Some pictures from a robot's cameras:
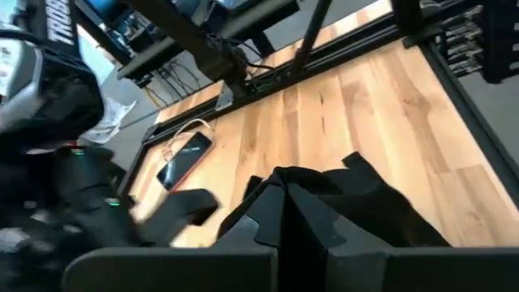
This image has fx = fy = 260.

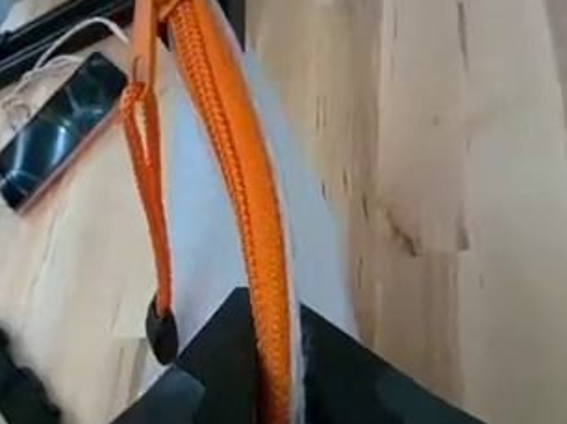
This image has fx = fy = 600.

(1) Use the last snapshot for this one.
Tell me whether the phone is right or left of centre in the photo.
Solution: left
